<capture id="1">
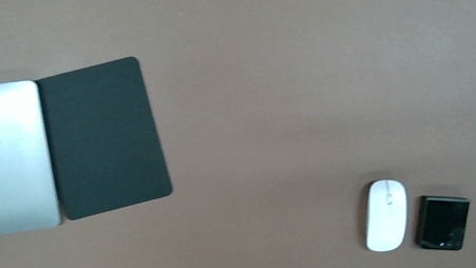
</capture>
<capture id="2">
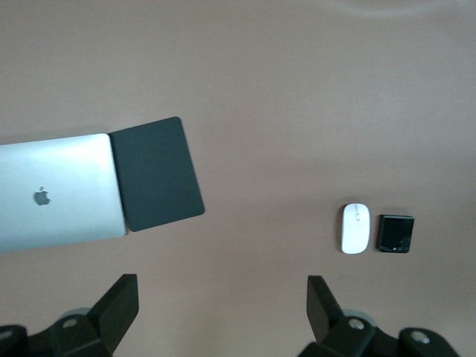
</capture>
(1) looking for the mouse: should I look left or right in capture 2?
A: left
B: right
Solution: B
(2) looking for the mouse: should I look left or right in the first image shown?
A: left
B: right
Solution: B
